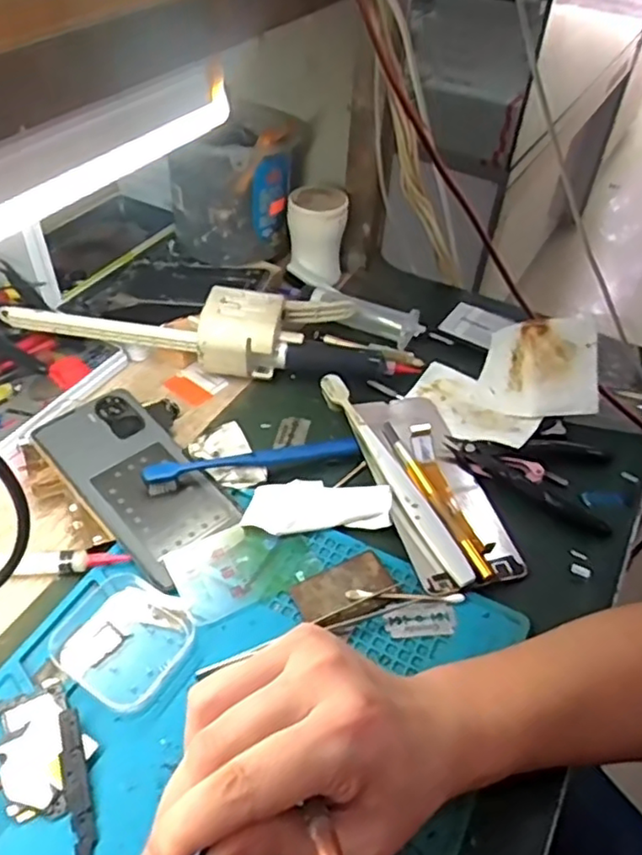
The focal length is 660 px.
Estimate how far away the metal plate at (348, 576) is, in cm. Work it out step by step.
Edges: (301, 615), (389, 573)
True size across the line of sight ≈ 5.9 cm
Size in the image = √((389 - 301)² + (615 - 573)²) = 98 px
Distance = focal length · true size / size in the image = 660 · 5.9 / 98 = 39.7 cm
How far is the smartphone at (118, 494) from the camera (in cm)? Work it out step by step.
Edges: (31, 432), (174, 585)
True size across the line of sight ≈ 14.2 cm
Size in the image = √((174 - 31)² + (585 - 432)²) = 209 px
Distance = focal length · true size / size in the image = 660 · 14.2 / 209 = 44.8 cm
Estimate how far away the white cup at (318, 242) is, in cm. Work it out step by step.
Edges: (322, 186), (314, 287)
True size across the line of sight ≈ 9.4 cm
Size in the image = √((322 - 314)² + (287 - 186)²) = 101 px
Distance = focal length · true size / size in the image = 660 · 9.4 / 101 = 61.4 cm
